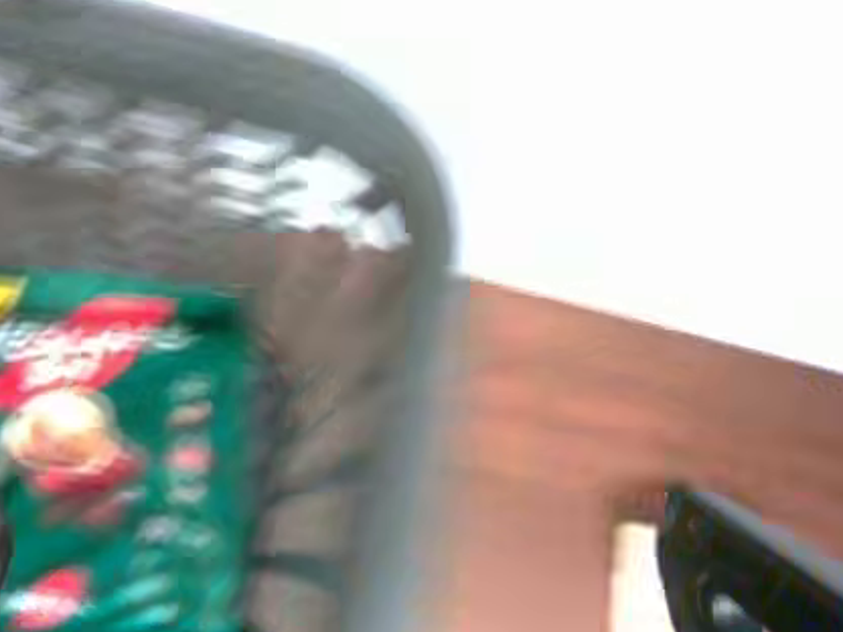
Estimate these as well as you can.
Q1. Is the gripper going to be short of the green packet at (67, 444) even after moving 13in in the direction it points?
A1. No

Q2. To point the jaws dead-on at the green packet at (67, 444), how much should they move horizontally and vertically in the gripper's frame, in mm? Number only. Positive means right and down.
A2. [-157, 180]

